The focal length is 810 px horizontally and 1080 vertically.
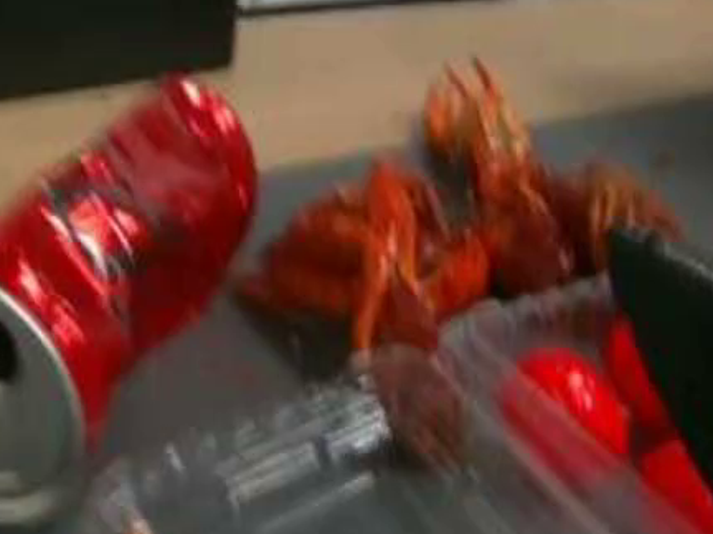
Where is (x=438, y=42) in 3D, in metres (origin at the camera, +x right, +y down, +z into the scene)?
(0.062, -0.132, 0.643)

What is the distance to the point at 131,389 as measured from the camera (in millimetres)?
246

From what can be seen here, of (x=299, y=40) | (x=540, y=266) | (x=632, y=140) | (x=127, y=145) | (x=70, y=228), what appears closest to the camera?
(x=70, y=228)

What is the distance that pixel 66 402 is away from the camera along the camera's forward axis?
0.171 m

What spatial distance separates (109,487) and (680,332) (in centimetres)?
13.4

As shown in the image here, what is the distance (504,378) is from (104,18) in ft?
1.100

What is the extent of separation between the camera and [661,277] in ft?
0.377

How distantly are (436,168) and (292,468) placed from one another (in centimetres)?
22.6

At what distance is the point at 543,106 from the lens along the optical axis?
0.543 metres

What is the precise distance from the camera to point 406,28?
675mm

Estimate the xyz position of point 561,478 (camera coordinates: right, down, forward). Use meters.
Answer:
(0.048, 0.038, 0.210)

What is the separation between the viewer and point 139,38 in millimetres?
485

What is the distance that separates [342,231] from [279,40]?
0.375 metres

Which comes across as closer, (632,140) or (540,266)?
(540,266)

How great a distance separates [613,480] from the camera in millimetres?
208

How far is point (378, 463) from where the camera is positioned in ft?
0.724

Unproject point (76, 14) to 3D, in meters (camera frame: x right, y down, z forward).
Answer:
(-0.165, -0.113, 0.451)

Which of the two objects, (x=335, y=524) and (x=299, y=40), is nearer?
(x=335, y=524)

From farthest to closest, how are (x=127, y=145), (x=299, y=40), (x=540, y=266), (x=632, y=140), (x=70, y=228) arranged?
(x=299, y=40) → (x=632, y=140) → (x=540, y=266) → (x=127, y=145) → (x=70, y=228)

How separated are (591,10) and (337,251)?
24.05 inches

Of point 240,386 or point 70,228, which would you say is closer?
point 70,228

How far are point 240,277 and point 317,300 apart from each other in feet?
0.132

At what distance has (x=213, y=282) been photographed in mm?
266
